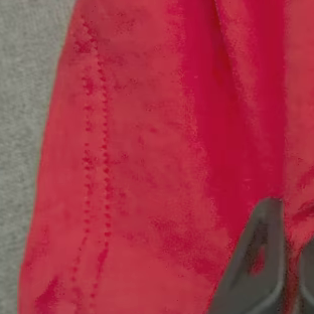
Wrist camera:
Input: please estimate depth for the surface at 66,210
Output: 12.4 centimetres
Input: please estimate depth for the surface at 147,153
Output: 12.5 centimetres
Input: please estimate depth for the surface at 39,225
Output: 12.3 centimetres
Input: please estimate depth for the surface at 22,209
Output: 12.7 centimetres
Input: please estimate depth for the surface at 82,77
Output: 14.1 centimetres
Input: please estimate depth for the surface at 212,239
Output: 11.0 centimetres
